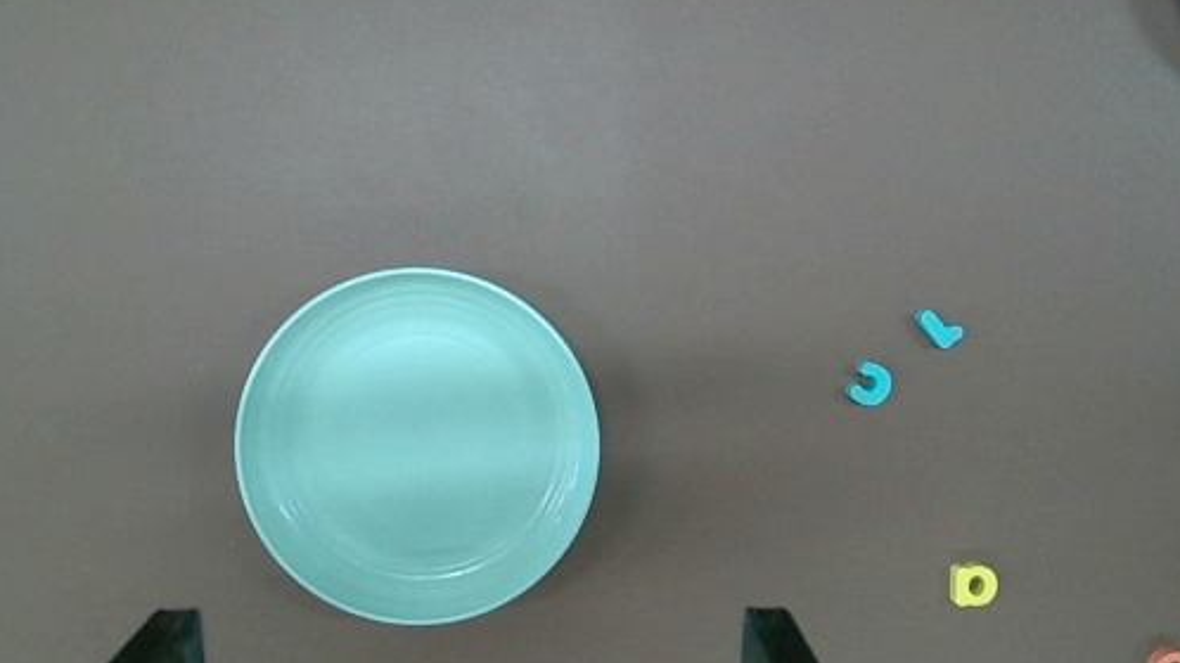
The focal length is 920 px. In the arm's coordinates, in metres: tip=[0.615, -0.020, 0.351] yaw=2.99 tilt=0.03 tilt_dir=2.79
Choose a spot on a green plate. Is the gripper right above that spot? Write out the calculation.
Green plate: pixel (418, 427)
Spot straight below the gripper: (500, 335)
Error right in the picture ≈ -0.048 m
Error up in the picture ≈ -0.052 m
Picture right, in the arm's axes = (cos(yaw), sin(yaw)) = (cos(2.99), sin(2.99)) = (-0.989, 0.151)
Picture up, in the arm's axes = (-sin(yaw), cos(yaw)) = (-0.151, -0.989)
Move = error right * picture right + error up * picture up = -0.048 * (-0.989, 0.151) + (-0.052) * (-0.151, -0.989) = (0.055, 0.044) m
Goal = tip + move = (0.615, -0.020) + (0.055, 0.044) = (0.670, 0.024) m
Length of the move = sqrt(0.055^2 + 0.044^2) = 0.070 m
Lined up (within 0.02 m)? 0.070 >= 0.02, so no
